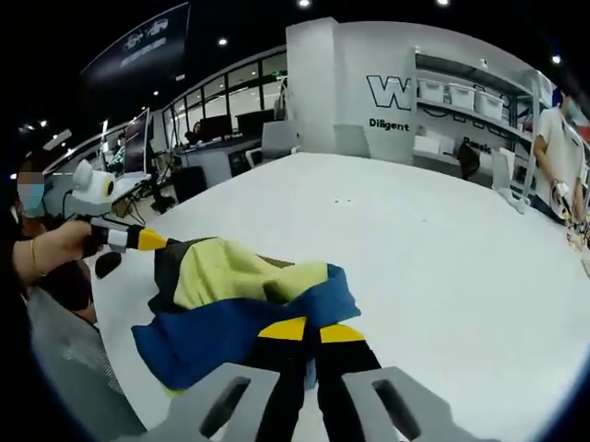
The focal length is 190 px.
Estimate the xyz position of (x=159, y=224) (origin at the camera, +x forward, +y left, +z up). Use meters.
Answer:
(0.460, 0.432, 0.020)

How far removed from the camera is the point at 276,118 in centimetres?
231.2

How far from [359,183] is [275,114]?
2286 mm

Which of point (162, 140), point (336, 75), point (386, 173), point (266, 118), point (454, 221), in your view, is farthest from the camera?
point (162, 140)

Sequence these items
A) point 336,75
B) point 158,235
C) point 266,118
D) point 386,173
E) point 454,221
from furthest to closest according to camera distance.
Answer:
point 266,118 → point 336,75 → point 386,173 → point 454,221 → point 158,235

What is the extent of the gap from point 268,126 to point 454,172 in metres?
2.32

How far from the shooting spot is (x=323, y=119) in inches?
86.43

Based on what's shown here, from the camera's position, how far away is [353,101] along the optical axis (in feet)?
6.98

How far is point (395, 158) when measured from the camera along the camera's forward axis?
7.463 ft

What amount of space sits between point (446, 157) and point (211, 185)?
272.2 centimetres

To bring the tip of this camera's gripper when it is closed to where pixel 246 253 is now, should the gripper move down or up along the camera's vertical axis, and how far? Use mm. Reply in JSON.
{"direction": "up", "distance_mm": 31}

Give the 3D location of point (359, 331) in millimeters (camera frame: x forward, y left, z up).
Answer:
(202, -64, -120)

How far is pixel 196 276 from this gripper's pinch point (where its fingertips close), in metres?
0.15

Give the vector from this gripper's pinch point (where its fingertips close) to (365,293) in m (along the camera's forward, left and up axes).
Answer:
(0.124, -0.072, -0.031)

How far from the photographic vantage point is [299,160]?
0.94 metres

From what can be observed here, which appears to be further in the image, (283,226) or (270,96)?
(270,96)

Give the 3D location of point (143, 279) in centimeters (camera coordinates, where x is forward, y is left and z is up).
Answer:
(27.3, 31.7, -9.5)

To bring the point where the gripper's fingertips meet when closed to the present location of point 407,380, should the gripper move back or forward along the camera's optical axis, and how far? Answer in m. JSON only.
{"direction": "back", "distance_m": 0.080}

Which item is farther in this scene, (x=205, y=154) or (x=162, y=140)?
(x=162, y=140)

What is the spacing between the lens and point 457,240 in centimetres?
33.1

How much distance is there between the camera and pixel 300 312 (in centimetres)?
11.0

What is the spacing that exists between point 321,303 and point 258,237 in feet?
0.96

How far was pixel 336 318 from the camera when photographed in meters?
0.10

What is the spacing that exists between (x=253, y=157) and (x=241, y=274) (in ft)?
7.22

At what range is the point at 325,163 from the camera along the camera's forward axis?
87.1cm

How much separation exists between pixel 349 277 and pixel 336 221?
0.17 m

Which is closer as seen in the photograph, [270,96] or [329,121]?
[329,121]
